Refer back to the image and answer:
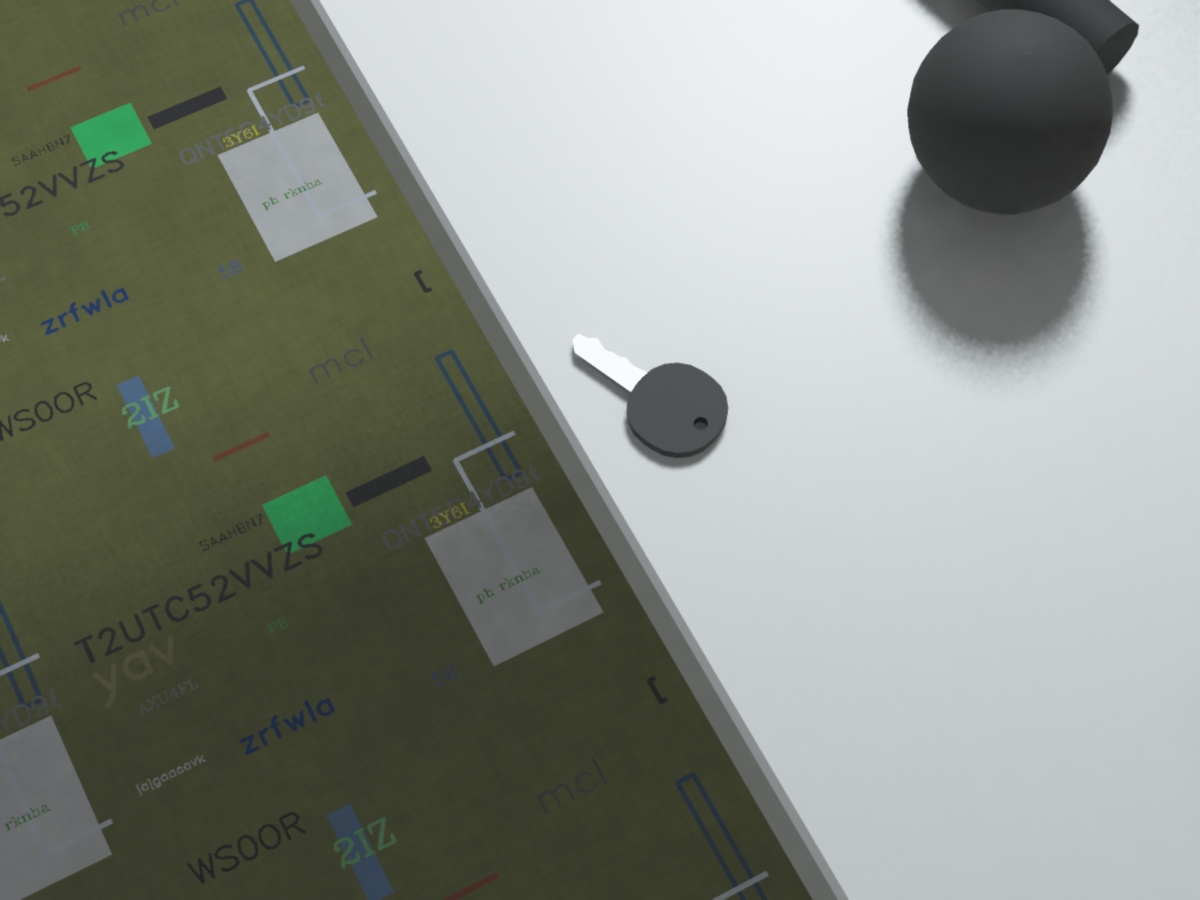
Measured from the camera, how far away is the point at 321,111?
5.486 feet

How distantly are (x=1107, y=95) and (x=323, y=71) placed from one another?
1.179 meters

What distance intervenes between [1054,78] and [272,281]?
109.6 cm

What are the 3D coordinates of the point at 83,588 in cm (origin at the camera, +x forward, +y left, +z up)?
(149.2, 36.1, -9.7)

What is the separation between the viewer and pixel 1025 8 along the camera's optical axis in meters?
0.625

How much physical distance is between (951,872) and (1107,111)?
8.31 inches

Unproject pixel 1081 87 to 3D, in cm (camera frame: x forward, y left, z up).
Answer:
(57.4, -13.0, 9.8)

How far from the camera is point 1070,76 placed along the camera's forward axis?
0.573m

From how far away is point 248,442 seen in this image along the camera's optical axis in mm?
1543

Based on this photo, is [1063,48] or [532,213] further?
[532,213]

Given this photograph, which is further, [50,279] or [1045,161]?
[50,279]

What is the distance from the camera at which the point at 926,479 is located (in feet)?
1.900

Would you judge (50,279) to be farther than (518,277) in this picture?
Yes

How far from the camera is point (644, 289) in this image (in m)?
0.605

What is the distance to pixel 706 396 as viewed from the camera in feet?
1.924

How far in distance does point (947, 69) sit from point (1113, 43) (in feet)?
0.227

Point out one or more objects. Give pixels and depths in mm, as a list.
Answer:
- ball (1010, 111): 571 mm

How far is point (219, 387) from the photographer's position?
1563 mm
